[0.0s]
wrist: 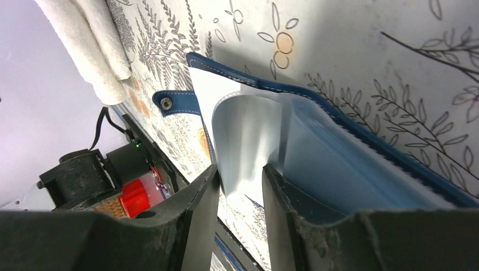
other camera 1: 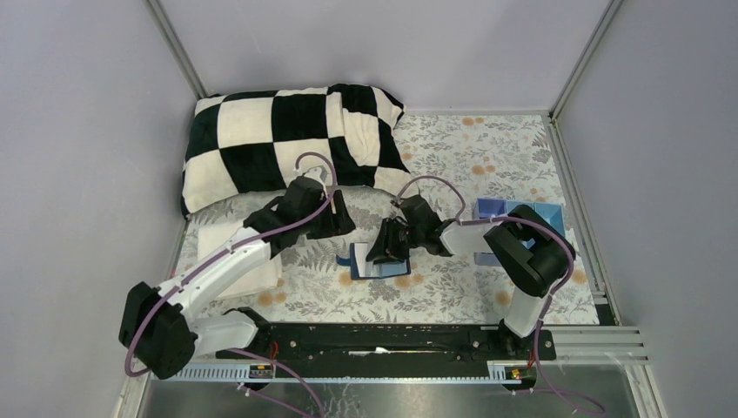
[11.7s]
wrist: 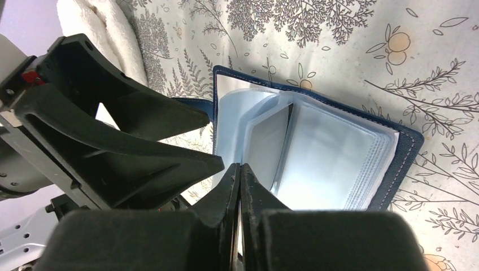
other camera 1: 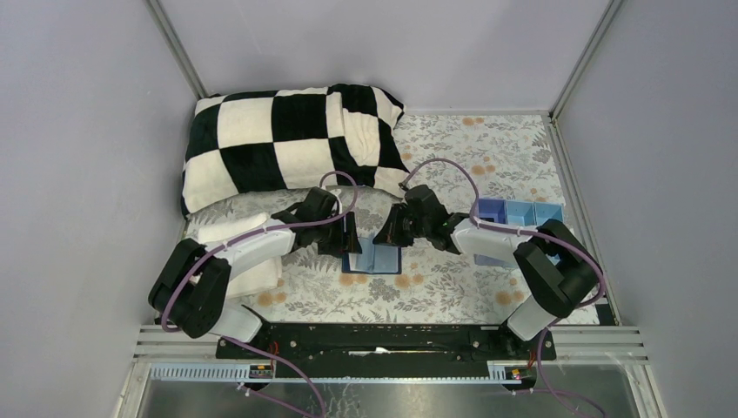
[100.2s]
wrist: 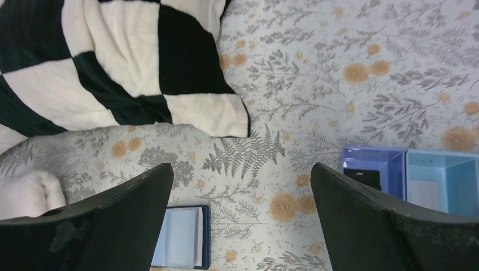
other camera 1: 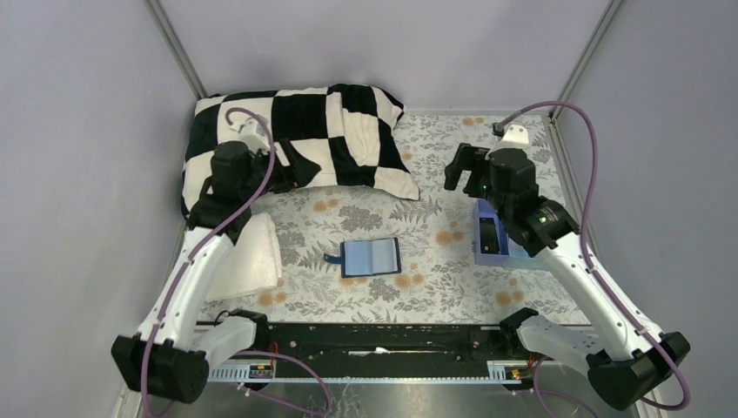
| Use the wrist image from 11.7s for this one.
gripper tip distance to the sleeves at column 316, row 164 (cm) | 6 |
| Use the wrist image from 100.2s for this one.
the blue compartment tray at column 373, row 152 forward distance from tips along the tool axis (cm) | 11 |
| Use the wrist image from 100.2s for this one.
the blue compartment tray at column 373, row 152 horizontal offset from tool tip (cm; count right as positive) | +18 |
